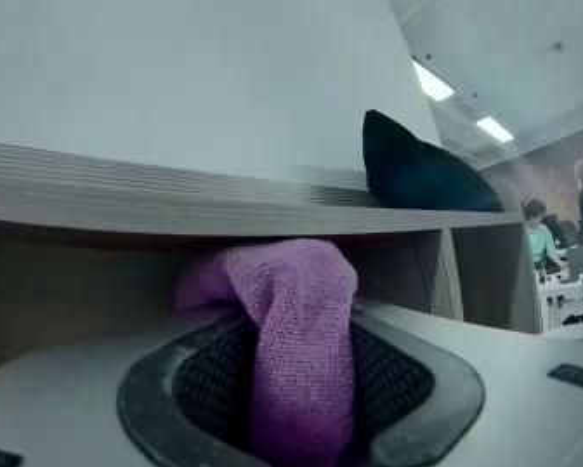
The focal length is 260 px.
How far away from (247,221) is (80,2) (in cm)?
29.4

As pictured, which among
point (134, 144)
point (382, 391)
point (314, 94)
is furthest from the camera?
point (314, 94)

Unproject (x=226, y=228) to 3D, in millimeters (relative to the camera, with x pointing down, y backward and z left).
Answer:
(-1, -80, 20)

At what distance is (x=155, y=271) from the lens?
0.19m

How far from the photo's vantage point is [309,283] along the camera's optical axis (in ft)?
0.29

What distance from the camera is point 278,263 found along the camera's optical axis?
0.09m

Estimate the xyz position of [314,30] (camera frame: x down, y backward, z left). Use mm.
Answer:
(-308, -320, -36)

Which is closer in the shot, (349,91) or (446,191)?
(446,191)

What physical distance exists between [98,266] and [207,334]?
14.1cm

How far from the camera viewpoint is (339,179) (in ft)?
0.98

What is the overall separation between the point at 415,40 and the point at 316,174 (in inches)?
87.69

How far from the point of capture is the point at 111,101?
17.3 centimetres

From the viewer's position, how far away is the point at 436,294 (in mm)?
154

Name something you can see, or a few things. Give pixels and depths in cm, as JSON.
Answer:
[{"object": "purple cloth", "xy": [292, 381], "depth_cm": 8.3}]

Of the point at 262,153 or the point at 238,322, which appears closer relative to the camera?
the point at 238,322

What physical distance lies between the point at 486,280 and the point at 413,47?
7.373ft

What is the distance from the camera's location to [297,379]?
83 mm

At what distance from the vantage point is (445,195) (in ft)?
0.83
